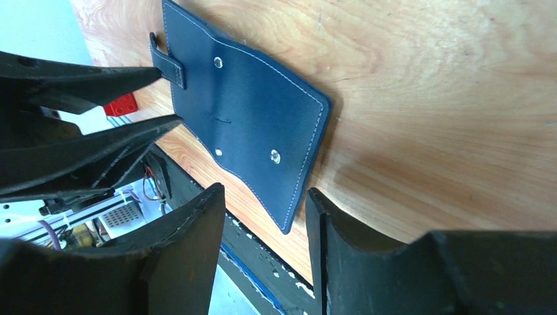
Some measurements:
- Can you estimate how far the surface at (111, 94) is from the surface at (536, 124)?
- 24.1 centimetres
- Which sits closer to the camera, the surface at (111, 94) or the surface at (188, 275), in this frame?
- the surface at (188, 275)
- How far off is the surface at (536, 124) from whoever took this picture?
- 7.6 centimetres
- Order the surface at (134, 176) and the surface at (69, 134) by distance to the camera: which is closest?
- the surface at (69, 134)
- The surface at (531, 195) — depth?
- 8.3 centimetres
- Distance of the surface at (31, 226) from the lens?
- 64.7 centimetres
